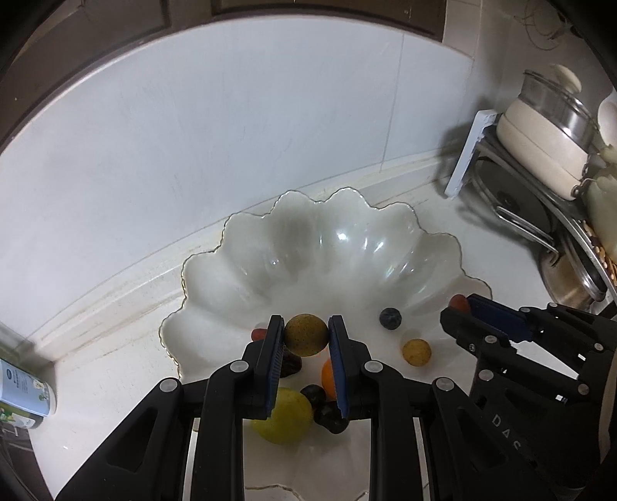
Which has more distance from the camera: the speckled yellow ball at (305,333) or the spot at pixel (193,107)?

The spot at pixel (193,107).

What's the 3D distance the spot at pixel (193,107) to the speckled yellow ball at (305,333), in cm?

Around 17.3cm.

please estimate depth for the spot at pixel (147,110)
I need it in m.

Around 0.115m.

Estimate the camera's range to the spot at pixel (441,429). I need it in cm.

Around 4.5cm.

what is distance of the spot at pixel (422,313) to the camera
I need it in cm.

Around 21.9cm.

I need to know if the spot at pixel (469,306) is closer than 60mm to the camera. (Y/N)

N.

